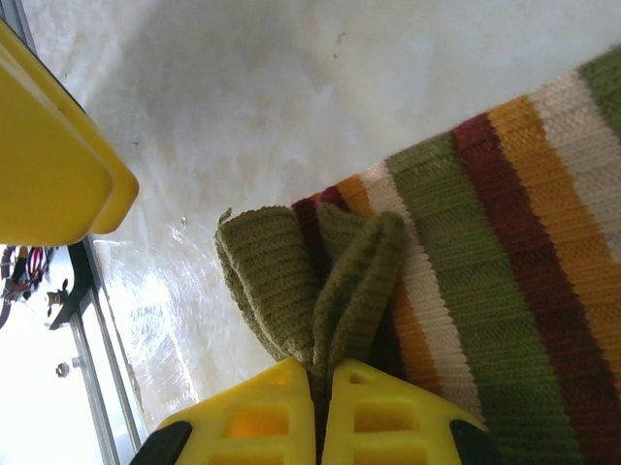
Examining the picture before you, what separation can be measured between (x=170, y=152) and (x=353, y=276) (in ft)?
0.448

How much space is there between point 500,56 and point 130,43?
0.696ft

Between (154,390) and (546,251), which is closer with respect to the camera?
(546,251)

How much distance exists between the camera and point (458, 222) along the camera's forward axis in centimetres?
9.1

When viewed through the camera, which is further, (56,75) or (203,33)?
(56,75)

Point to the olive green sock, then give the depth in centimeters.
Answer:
(267,276), 9.4 centimeters

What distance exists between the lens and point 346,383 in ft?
0.253

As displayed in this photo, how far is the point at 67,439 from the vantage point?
0.266 meters

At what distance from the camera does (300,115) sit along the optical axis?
0.451 ft

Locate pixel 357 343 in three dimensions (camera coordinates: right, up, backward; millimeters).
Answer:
(11, -26, -93)

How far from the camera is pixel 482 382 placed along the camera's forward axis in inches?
3.41

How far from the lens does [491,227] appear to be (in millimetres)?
87

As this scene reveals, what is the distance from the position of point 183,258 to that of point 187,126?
6.3 centimetres

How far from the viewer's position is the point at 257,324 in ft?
0.323

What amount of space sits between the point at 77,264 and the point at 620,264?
0.910ft

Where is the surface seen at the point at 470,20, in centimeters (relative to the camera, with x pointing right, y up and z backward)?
(4.2, 5.8, -10.1)

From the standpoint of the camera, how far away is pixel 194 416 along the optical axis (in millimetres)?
65

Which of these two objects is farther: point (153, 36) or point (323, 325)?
point (153, 36)

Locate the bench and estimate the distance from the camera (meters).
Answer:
(291,97), 0.140 meters
